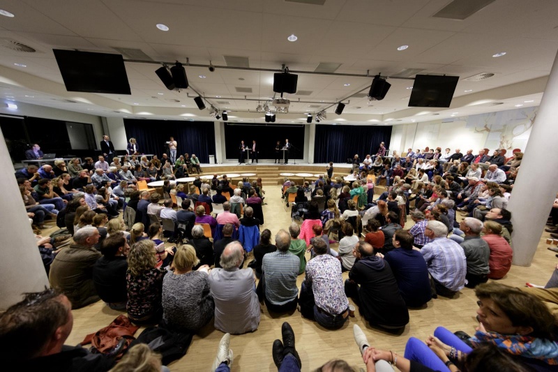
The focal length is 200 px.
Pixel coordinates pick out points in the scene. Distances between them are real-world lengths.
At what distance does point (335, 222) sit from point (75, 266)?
3834 millimetres

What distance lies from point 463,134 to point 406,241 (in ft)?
37.5

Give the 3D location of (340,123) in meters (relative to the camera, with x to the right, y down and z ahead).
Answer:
(4.39, -4.41, 13.94)

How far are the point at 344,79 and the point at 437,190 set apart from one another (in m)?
3.67

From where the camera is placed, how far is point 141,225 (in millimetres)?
2740

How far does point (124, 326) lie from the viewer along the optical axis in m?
1.95

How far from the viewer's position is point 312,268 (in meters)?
2.15

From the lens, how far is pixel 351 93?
6.70 metres

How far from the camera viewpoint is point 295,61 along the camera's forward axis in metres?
4.05

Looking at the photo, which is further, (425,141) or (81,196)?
(425,141)

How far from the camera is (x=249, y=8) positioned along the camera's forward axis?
7.93ft

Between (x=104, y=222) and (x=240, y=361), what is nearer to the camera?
(x=240, y=361)

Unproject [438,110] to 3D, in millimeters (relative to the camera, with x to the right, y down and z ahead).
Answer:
(6665, -3150, 8203)

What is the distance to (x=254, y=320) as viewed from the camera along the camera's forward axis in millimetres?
2133

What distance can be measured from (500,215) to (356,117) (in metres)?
9.50

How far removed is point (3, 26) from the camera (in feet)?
9.61

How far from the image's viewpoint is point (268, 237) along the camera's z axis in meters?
2.81

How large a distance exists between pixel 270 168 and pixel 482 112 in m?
10.3

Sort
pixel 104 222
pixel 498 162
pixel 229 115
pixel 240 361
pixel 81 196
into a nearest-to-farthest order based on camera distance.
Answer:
1. pixel 240 361
2. pixel 104 222
3. pixel 81 196
4. pixel 498 162
5. pixel 229 115

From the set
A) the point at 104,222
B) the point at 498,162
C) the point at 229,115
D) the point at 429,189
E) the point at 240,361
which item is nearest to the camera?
the point at 240,361

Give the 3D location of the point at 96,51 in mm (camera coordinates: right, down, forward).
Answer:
(-3569, -2620, 3838)

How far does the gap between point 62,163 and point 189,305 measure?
25.7 feet

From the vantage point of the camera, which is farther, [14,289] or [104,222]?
[104,222]
